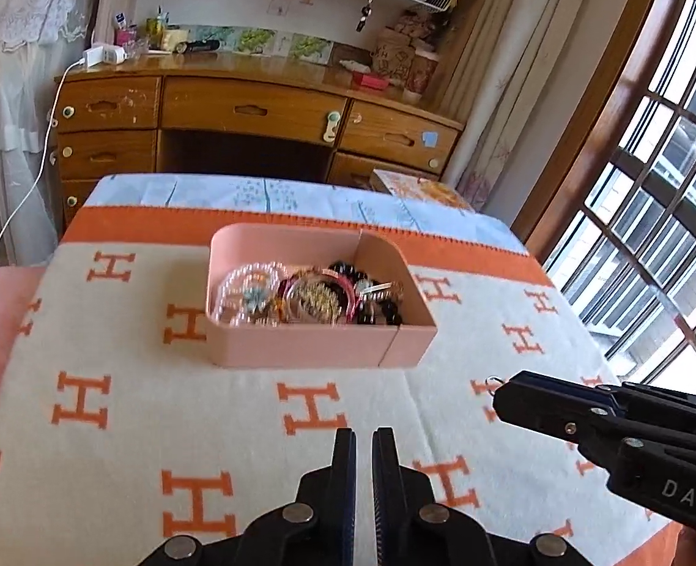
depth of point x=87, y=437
About 7.5 inches

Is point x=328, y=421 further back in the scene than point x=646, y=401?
Yes

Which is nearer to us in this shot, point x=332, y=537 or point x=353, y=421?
Point x=332, y=537

